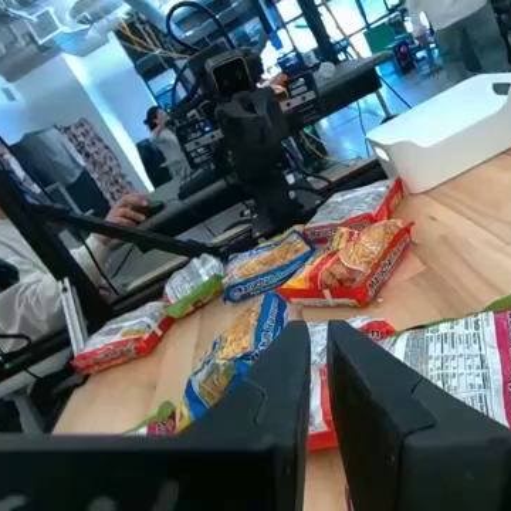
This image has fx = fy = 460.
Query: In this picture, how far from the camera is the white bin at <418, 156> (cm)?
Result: ~59.1 centimeters
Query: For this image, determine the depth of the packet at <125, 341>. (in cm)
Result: ~59.5 centimeters
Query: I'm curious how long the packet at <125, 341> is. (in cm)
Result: ~14.6 centimeters
